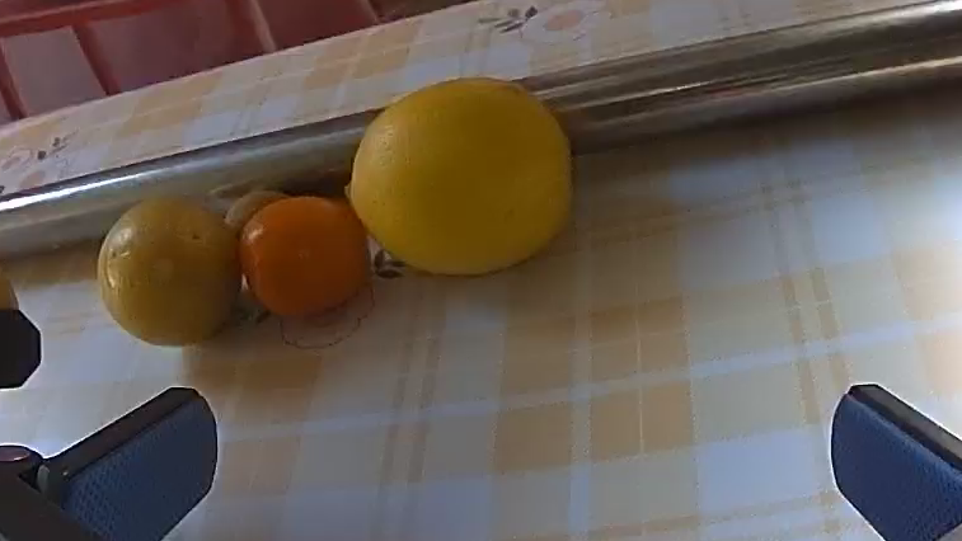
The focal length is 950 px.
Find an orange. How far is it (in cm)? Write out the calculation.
Pixel: (303, 244)
Edge pixels: (242, 261), (367, 250)
Span in the image = sqrt((367 - 242)**2 + (261 - 250)**2) = 125 px
Physical span ~ 3.8 cm
Distance from the camera = focal length * physical span / span in the image = 950 * 3.8 / 125 = 28.9 cm
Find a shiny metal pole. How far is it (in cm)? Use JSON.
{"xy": [938, 43], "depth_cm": 26.7}
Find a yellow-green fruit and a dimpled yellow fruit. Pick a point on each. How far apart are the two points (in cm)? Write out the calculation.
Yellow-green fruit: pixel (169, 255), depth ~ 26.8 cm
Dimpled yellow fruit: pixel (458, 180), depth ~ 25.0 cm
Difference across the image ~ 9.1 cm
Depth difference = 26.8 - 25.0 = 1.8 cm
Total distance = sqrt(difference across the image**2 + depth difference**2) = sqrt(9.1**2 + 1.8**2) = 9.3 cm
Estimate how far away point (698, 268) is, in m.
0.253
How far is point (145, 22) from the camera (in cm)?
79.4
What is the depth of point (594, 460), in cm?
21.5
